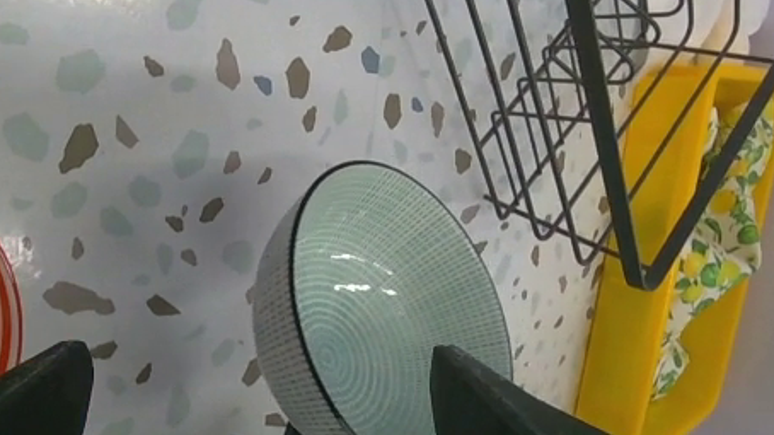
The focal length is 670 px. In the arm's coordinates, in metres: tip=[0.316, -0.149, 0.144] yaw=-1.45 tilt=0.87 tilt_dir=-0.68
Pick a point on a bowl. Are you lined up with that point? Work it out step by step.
Bowl: pixel (374, 278)
Where the gripper would land, going straight down: (36, 231)
Offset right in the picture ≈ 0.105 m
Offset up in the picture ≈ -0.022 m
Picture right, in the arm's axes = (cos(yaw), sin(yaw)) = (cos(-1.45), sin(-1.45)) = (0.121, -0.993)
Picture up, in the arm's axes = (-sin(yaw), cos(yaw)) = (0.993, 0.121)
Move = offset right × picture right + offset up × picture up = 0.105 × (0.121, -0.993) + (-0.022) × (0.993, 0.121) = (-0.009, -0.107) m
Target = tip + move = (0.316, -0.149) + (-0.009, -0.107) = (0.307, -0.256) m
Distance to move = √((-0.009)² + (-0.107)²) = 0.107 m
Lined up (within 0.02 m)? 0.107 ≥ 0.02, so no
